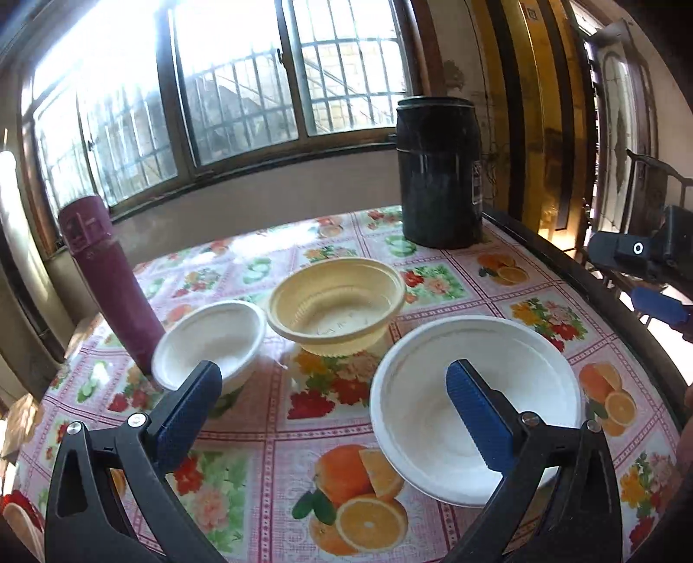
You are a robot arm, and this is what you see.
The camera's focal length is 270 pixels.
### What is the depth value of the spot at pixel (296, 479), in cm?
15.7 centimetres.

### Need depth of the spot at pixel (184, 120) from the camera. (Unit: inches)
40.1 inches.

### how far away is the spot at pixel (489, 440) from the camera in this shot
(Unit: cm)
6.7 centimetres.

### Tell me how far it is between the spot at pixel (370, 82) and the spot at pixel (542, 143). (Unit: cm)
92.5 centimetres.

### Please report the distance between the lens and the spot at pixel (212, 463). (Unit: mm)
170 millimetres.

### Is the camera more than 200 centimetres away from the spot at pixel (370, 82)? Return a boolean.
False

